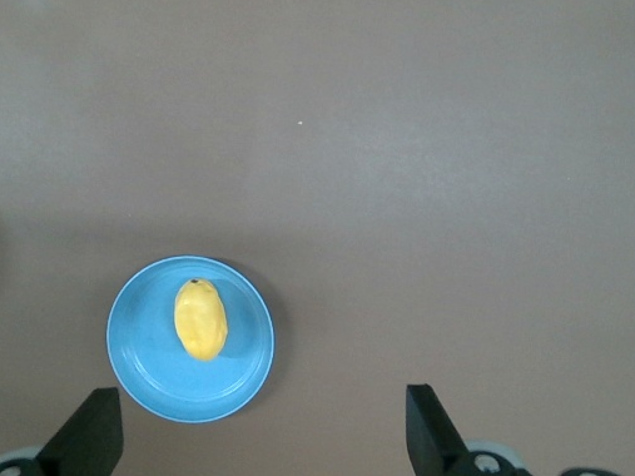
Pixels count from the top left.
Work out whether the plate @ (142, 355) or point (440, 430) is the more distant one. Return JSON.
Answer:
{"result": "plate @ (142, 355)"}
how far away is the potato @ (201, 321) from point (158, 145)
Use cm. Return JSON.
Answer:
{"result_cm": 21.3}
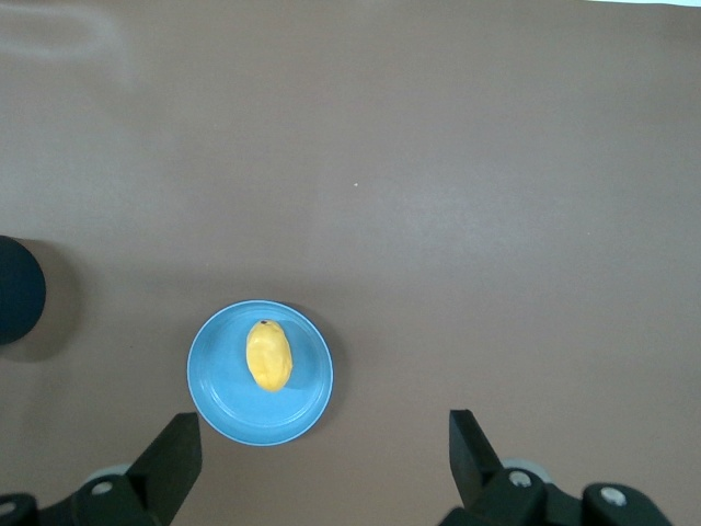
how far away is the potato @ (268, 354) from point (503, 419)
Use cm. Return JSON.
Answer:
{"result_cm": 32.5}
